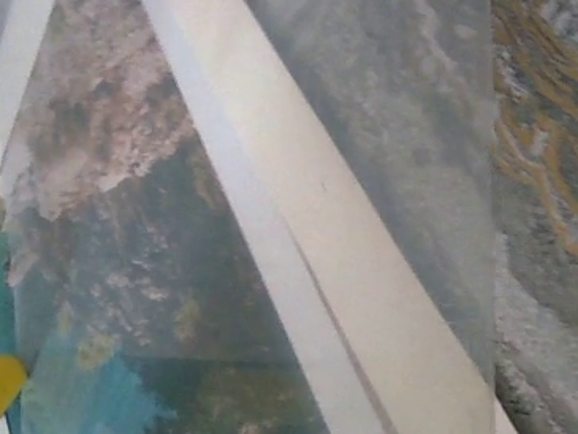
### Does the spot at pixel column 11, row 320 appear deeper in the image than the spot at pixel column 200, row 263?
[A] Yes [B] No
A

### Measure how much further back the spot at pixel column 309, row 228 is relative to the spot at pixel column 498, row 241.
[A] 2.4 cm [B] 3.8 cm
B

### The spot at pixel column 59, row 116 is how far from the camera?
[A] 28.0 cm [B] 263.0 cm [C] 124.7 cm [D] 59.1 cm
A

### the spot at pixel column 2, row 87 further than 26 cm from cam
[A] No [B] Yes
B

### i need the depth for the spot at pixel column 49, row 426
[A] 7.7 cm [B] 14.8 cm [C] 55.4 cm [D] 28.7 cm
D

